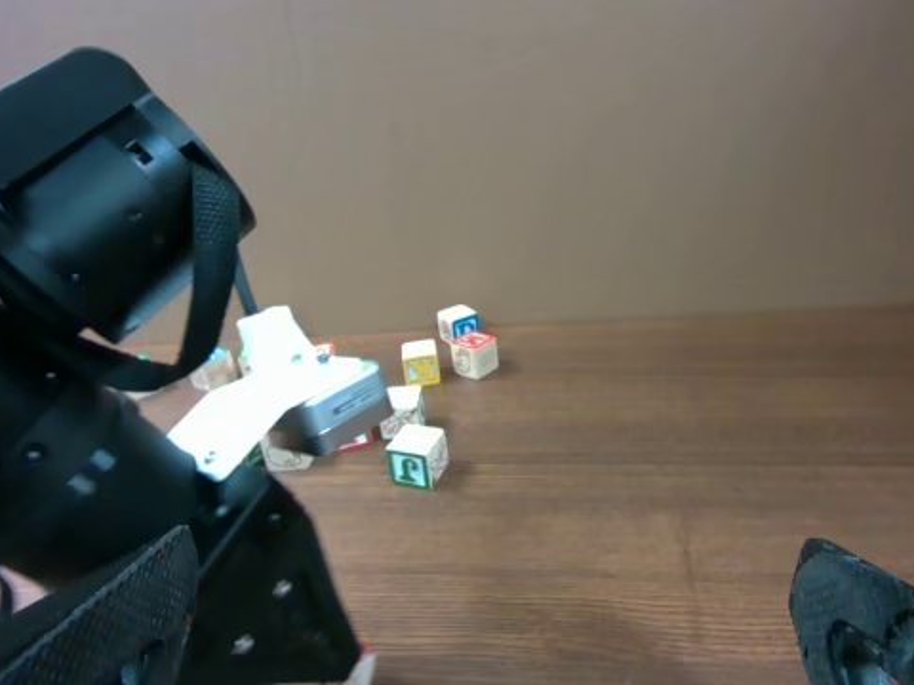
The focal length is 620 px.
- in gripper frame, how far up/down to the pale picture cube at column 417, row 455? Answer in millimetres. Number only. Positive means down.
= 162
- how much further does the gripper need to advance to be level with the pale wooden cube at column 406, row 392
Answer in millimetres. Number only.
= 336
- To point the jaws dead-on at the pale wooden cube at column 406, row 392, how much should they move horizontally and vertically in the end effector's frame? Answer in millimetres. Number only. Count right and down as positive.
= -69, 158
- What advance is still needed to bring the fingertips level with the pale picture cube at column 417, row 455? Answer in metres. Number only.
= 0.260
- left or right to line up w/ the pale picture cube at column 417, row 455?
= left
